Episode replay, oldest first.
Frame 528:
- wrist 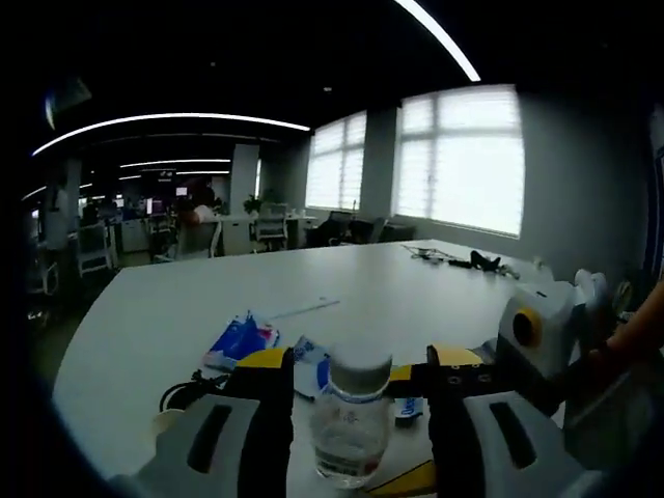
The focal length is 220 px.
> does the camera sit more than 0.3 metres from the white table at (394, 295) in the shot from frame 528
Yes.
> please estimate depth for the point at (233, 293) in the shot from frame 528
0.54 metres.
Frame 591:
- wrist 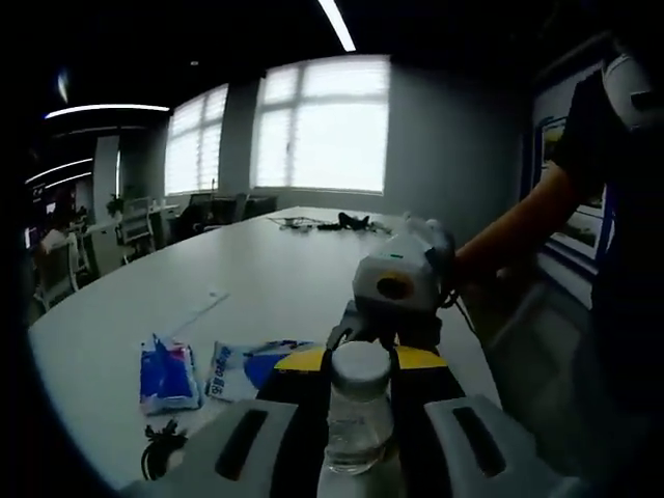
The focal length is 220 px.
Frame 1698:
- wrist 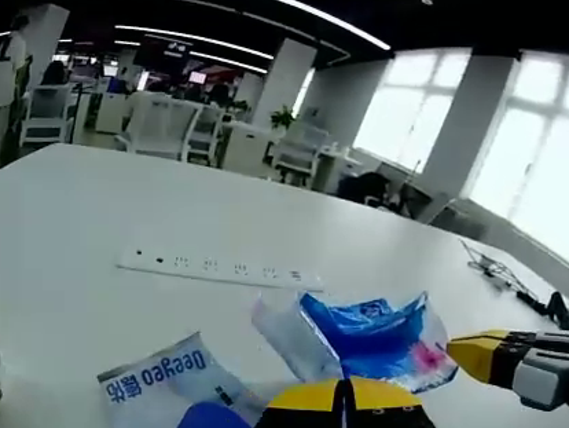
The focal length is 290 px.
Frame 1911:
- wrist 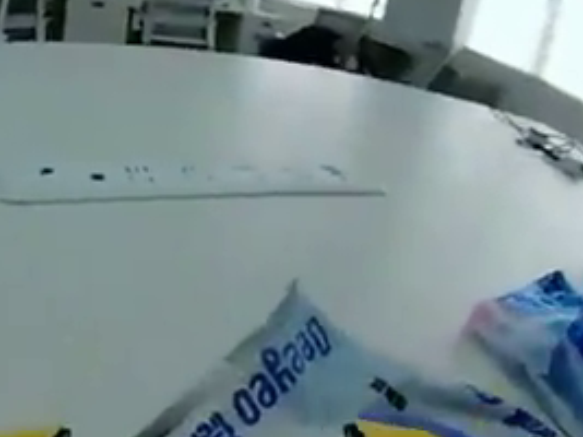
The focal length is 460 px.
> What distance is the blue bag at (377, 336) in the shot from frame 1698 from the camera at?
0.15 metres.
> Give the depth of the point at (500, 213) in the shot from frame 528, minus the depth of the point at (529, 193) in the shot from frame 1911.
1.37 metres.
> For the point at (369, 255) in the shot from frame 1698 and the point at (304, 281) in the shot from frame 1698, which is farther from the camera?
The point at (369, 255) in the shot from frame 1698.
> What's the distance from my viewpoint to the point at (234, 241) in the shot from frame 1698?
0.47 metres.
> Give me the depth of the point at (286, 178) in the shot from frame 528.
5.22 metres.
